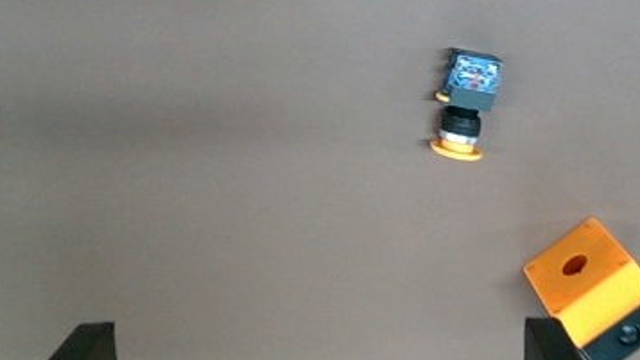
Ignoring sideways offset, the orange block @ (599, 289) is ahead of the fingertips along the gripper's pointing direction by 311 millimeters.
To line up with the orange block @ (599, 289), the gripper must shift right.
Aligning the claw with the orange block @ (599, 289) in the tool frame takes 179 millimeters right and 126 millimeters down.
